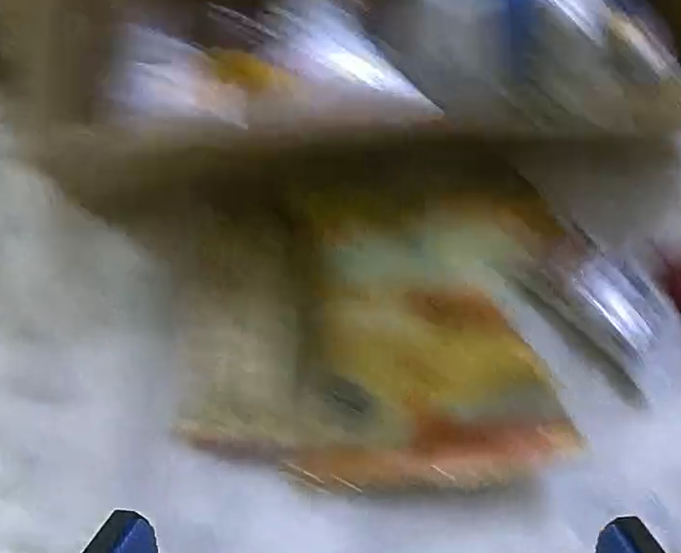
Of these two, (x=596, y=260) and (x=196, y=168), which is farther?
(x=596, y=260)

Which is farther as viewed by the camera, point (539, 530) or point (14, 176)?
point (14, 176)

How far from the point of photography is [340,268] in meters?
0.179

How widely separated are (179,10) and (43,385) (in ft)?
0.448

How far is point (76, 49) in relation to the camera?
179mm

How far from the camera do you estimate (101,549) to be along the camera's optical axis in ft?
0.295

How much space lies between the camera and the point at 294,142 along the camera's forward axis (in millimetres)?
157

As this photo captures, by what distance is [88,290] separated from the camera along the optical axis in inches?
7.91

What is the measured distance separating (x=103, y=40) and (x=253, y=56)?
0.338 feet

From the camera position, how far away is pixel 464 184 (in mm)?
190

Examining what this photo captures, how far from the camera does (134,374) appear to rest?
19.0 centimetres

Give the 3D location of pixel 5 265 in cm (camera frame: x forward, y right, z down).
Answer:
(20.3, -13.0, -0.8)

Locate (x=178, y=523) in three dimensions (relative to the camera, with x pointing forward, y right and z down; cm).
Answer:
(17.0, -5.3, 7.7)

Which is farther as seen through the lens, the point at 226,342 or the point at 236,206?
the point at 236,206

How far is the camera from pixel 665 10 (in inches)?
9.91

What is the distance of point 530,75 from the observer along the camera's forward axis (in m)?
0.217

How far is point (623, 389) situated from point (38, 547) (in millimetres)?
221

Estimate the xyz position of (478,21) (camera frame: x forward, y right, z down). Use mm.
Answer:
(203, 50, -97)

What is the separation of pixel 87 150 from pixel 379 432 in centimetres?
11.3

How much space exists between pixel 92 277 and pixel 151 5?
12.7 cm

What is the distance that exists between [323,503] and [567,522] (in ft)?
0.282

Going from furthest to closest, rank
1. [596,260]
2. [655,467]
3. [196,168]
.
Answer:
1. [596,260]
2. [655,467]
3. [196,168]

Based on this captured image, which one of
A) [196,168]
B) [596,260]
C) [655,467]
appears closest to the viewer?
[196,168]
